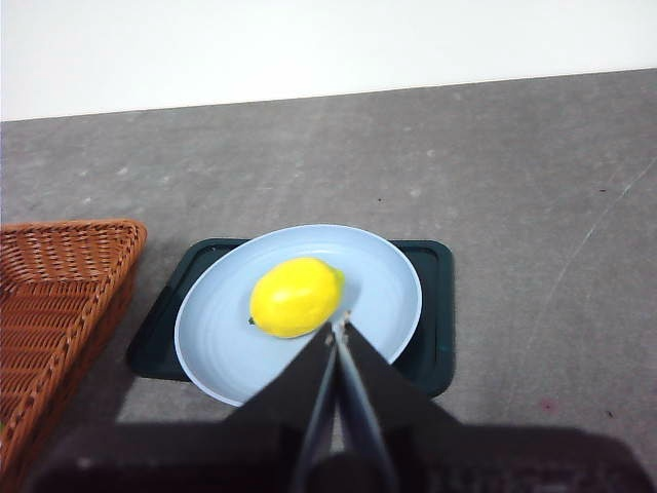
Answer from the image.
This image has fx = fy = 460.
Q1. How much distance separates the camera from the basket? I need it in cm.
A1. 46.8 cm.

Q2. How much distance separates the camera from the plate? I need it in cm.
A2. 36.7 cm.

Q3. How much distance separates the camera from the tray at (x=425, y=362)? I need it in cm.
A3. 34.5 cm.

Q4. How much distance separates the camera from the lemon? I need it in cm.
A4. 34.5 cm.

Q5. open gripper how much for the lemon? I need it in cm.
A5. 6.1 cm.

Q6. Measure how far the tray at (x=425, y=362) and the basket at (x=67, y=272) are from each other. I need it in cm.
A6. 36.3 cm.

